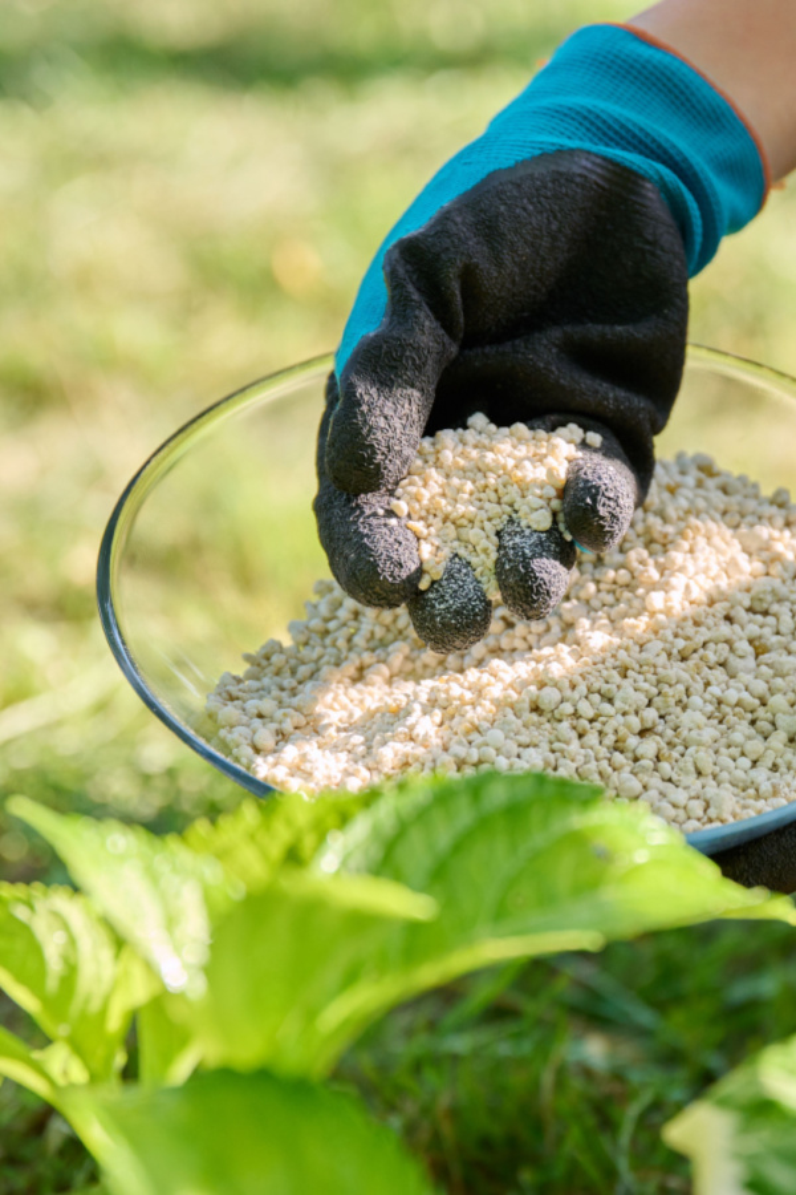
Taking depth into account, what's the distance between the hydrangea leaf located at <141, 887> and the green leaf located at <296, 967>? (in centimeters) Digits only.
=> 5.2
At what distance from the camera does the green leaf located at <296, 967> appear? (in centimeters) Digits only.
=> 42.6
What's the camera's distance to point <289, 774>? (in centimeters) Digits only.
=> 64.7
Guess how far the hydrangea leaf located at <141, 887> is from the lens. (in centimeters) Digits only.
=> 44.8
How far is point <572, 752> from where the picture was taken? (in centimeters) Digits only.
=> 65.0
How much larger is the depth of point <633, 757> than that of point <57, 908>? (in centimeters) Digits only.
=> 18.9
